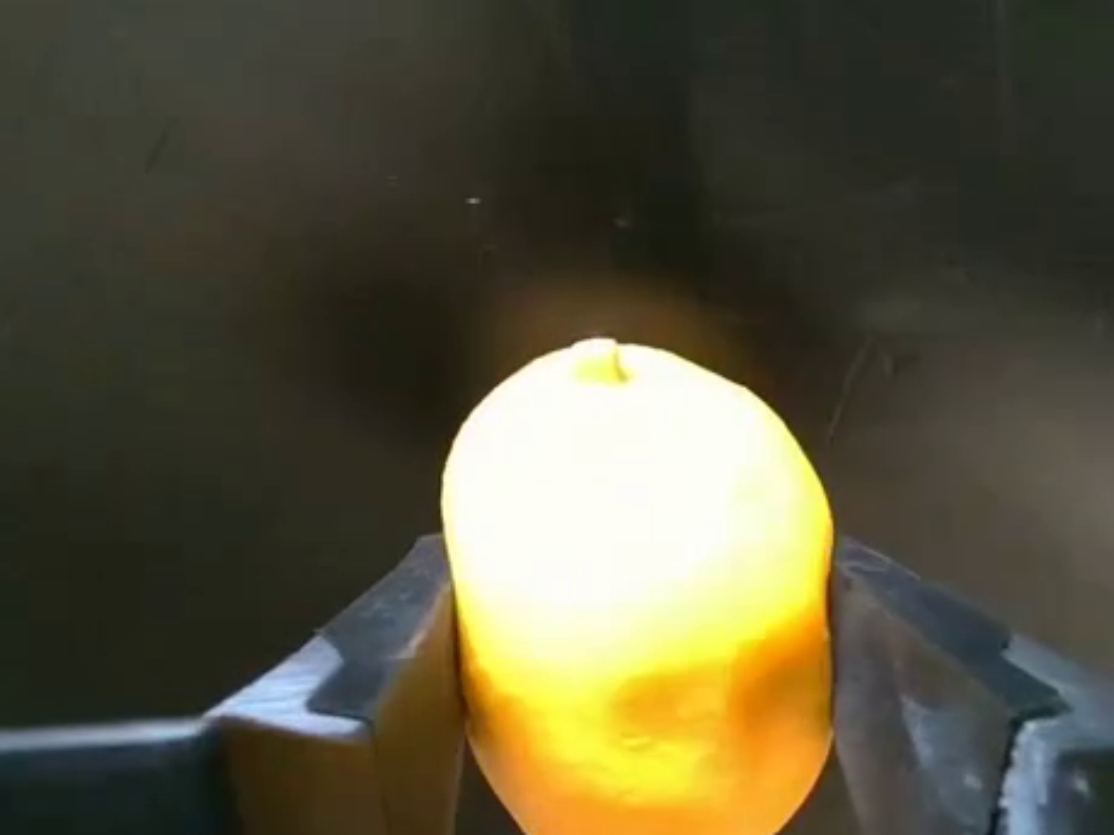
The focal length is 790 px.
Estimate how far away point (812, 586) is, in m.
0.091
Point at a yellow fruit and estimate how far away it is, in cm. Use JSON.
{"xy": [638, 507], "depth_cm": 8.8}
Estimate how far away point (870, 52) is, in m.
0.112
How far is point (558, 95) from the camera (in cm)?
11.5
